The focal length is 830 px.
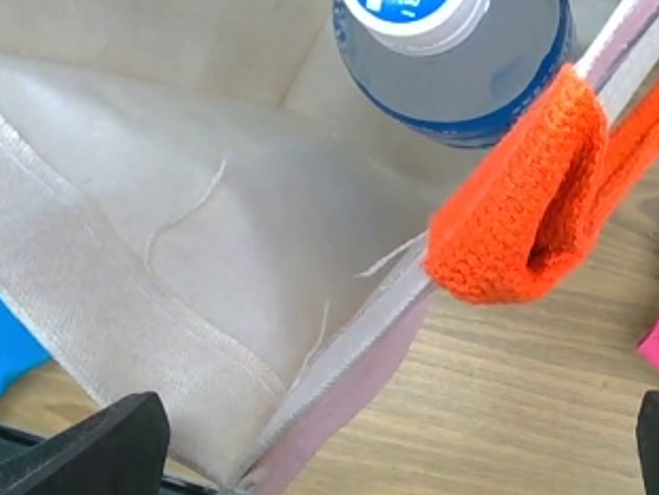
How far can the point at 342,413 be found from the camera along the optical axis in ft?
0.510

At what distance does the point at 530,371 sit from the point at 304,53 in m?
0.181

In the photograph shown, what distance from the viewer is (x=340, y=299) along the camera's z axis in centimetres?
20.9

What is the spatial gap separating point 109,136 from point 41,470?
108 mm

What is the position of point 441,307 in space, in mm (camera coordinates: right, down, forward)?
(53, 29, 390)

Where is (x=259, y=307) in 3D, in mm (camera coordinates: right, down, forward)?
(-15, 14, 190)

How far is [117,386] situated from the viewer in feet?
0.525

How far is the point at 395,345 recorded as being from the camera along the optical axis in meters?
0.151

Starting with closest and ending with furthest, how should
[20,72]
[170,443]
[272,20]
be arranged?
[170,443] < [20,72] < [272,20]

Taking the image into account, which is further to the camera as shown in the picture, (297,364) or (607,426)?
(607,426)

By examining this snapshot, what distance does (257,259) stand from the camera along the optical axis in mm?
201

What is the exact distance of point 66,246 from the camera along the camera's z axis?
0.177 metres

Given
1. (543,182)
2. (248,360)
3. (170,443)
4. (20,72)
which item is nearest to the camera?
(543,182)

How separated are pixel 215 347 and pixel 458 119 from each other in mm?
91

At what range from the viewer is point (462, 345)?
38.8 cm

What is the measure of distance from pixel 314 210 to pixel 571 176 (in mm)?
111

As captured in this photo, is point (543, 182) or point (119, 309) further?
point (119, 309)

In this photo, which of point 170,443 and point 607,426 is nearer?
point 170,443

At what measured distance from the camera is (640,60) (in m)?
0.130

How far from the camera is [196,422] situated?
0.160 metres

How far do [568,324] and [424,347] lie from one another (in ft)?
0.227

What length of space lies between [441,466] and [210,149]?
0.235 m

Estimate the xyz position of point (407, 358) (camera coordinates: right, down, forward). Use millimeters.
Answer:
(38, 54, 397)
